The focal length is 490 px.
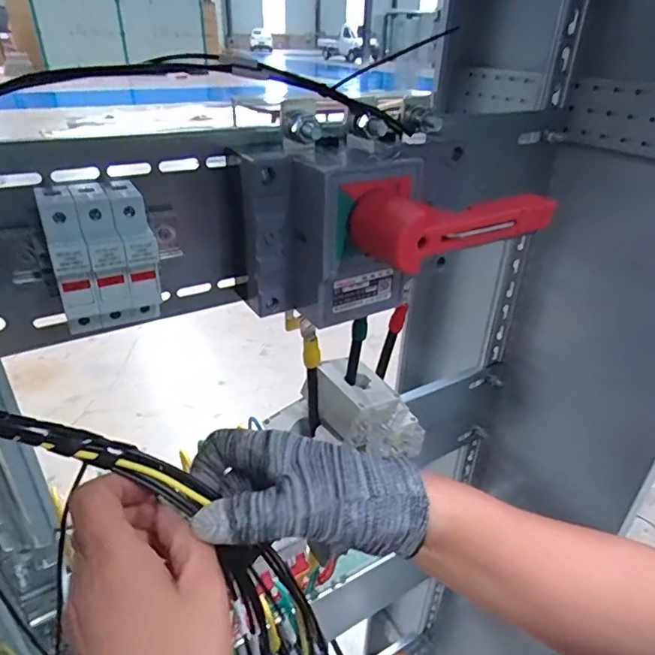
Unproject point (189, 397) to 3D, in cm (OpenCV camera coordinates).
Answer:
(-60.5, 30.8, 215.7)

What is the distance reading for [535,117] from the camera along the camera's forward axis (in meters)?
0.477

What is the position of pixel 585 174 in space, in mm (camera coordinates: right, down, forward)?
(255, -151, 486)

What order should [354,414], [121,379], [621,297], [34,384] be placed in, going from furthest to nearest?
[121,379]
[34,384]
[621,297]
[354,414]

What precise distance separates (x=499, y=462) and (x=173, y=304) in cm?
53.5

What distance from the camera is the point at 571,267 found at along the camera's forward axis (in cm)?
54.6

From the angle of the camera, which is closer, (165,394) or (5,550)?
(5,550)

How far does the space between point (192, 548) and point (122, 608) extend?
0.041 meters

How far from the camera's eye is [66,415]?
198.0 cm

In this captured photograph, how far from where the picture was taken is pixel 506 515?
29.4 cm

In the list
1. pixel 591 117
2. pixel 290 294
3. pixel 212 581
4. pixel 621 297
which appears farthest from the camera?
pixel 621 297

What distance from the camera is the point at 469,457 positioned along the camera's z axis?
0.728 m

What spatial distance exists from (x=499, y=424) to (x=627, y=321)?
0.208 metres

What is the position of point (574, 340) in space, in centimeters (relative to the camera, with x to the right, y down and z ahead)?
(30.1, 1.6, 60.0)

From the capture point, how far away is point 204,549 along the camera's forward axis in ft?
0.827

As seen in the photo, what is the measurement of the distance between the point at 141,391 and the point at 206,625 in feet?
6.725

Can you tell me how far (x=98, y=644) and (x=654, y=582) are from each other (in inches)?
12.19

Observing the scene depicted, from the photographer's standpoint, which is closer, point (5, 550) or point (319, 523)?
point (319, 523)

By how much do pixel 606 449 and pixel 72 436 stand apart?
63.2 cm

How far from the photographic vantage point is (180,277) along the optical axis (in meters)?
0.359

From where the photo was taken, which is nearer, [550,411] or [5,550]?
[5,550]

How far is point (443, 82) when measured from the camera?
55.4 cm

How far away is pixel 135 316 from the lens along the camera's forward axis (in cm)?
30.6
